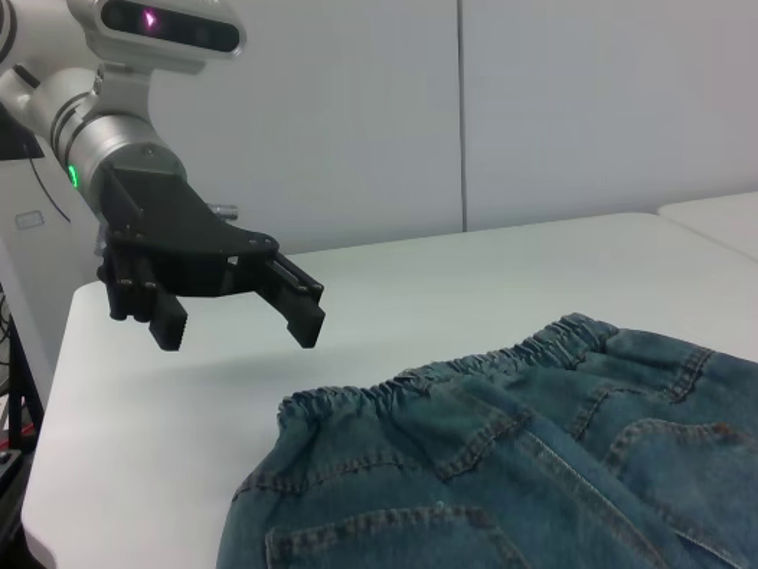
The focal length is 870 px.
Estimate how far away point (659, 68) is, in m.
0.85
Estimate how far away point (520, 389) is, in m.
0.52
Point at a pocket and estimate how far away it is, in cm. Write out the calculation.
Location: (415, 561)
Endpoints: (267, 561), (525, 561)
Apparent size = 525 - 267 = 258 px
Physical size ≈ 11.4 cm
Distance from the camera = focal length * physical size / apparent size = 870 * 11.4 / 258 = 38.4 cm
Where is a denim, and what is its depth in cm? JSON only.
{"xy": [595, 467], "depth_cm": 43.1}
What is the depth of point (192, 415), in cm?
55.4
